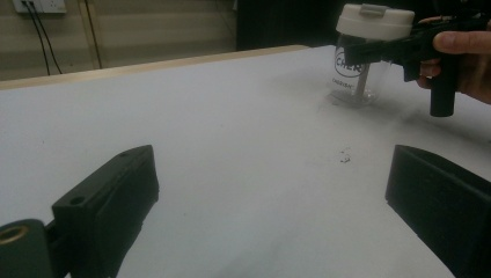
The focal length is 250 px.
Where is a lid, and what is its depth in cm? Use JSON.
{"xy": [368, 21], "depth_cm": 27.3}
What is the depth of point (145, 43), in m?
1.431
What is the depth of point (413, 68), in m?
0.273
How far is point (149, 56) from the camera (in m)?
1.488
